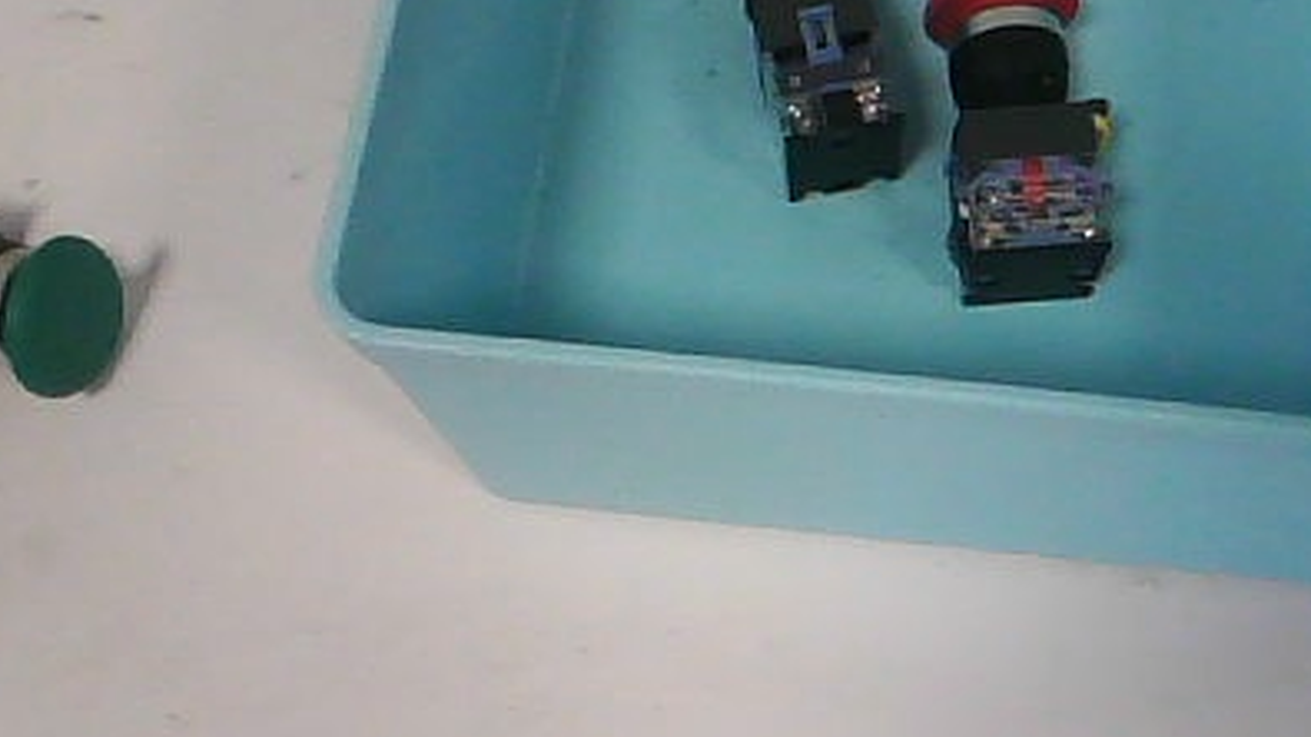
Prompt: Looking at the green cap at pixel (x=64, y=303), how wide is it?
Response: Roughly 2.9 centimeters

